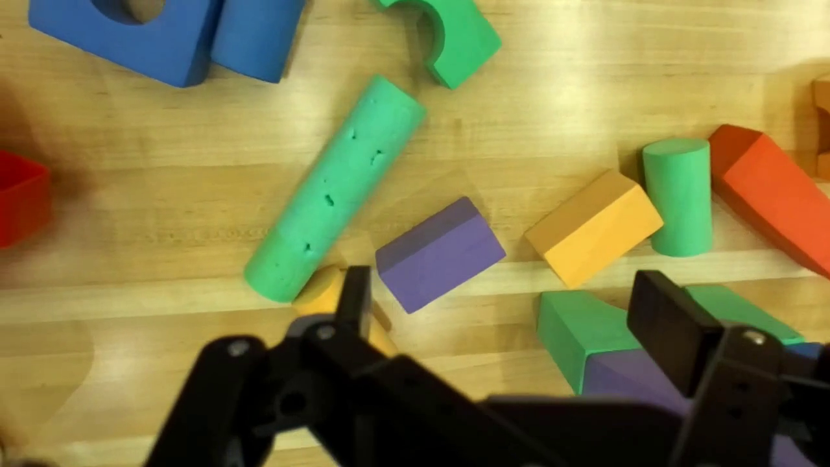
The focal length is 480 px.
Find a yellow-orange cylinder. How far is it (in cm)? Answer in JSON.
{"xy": [323, 289], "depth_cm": 30.3}
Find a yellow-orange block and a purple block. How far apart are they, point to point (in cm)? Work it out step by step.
Yellow-orange block: at (596, 227), depth ≈ 30.1 cm
Purple block: at (441, 255), depth ≈ 29.5 cm
Offset across the image ≈ 10.0 cm
Depth offset = 30.1 − 29.5 = 0.6 cm
Total distance = √(offset across the image² + depth offset²) = √(10.0² + 0.6²) = 10.0 cm
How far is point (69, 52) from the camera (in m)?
0.268
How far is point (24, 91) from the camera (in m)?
0.273
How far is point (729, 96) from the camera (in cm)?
32.1
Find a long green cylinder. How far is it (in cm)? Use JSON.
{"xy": [338, 188], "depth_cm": 27.5}
